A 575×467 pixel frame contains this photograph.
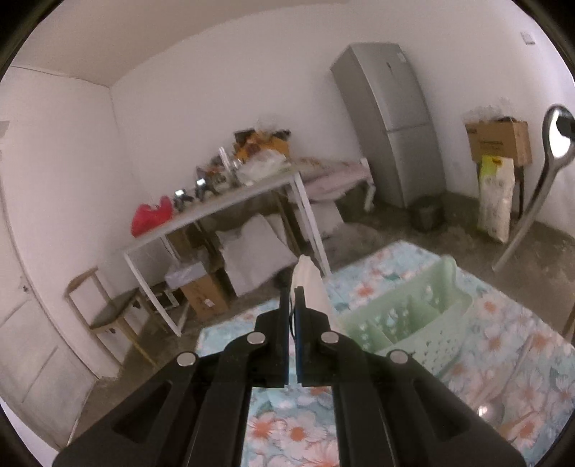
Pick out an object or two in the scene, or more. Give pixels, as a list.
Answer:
- floral cloth (503, 345)

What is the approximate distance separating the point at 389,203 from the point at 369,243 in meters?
0.863

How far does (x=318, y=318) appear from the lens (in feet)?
0.308

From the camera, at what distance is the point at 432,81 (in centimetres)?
125.9

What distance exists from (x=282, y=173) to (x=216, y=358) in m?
1.012

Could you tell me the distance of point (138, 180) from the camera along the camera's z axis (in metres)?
2.016

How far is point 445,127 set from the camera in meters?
1.437

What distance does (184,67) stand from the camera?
1652mm

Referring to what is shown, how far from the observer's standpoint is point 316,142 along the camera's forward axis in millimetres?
2075

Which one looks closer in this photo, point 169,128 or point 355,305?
point 355,305

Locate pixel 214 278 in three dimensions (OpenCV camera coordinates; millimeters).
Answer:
(-474, 239, 1369)

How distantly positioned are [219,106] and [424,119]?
199.8cm

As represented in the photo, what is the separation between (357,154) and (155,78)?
2475 millimetres

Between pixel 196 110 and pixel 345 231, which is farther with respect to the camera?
pixel 196 110

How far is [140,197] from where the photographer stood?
81.04 inches

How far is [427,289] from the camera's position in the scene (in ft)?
0.663

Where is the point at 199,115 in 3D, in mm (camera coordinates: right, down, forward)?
(-897, -1290, 1866)

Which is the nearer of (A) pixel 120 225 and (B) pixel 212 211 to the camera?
(B) pixel 212 211
